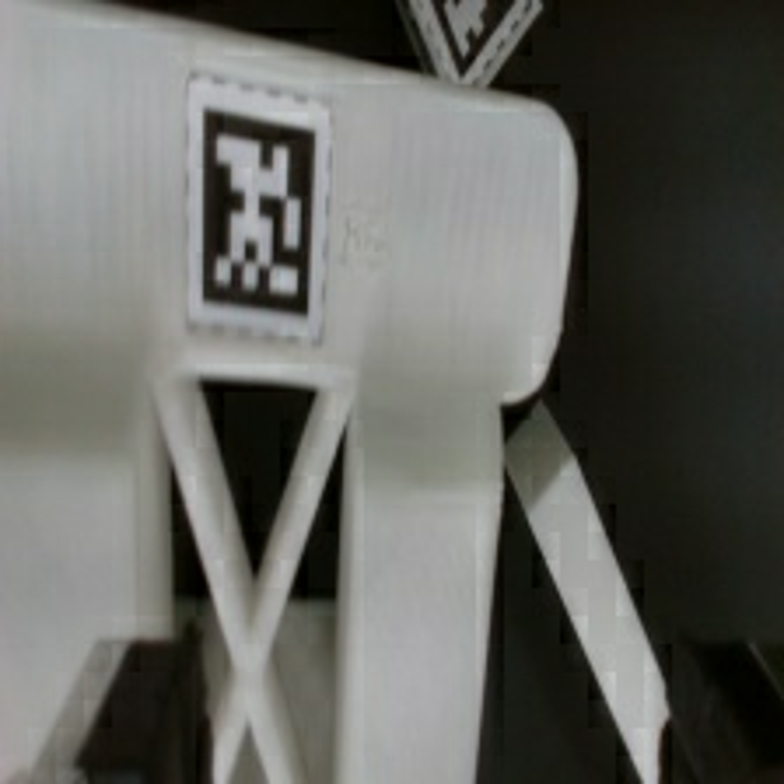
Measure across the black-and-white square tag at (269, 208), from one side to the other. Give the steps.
Real size ≈ 2.6 cm
Opposite edges: (190, 208), (327, 208)
Apparent size = 327 - 190 = 137 px
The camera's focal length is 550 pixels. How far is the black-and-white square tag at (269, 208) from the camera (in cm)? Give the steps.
Distance from the camera = focal length * real size / apparent size = 550 * 2.6 / 137 = 10.4 cm
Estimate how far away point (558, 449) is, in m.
0.20
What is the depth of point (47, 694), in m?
0.13
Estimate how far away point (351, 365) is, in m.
0.12
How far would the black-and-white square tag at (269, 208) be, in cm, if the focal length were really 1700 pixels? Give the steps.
Distance from the camera = focal length * real size / apparent size = 1700 * 2.6 / 137 = 32.3 cm
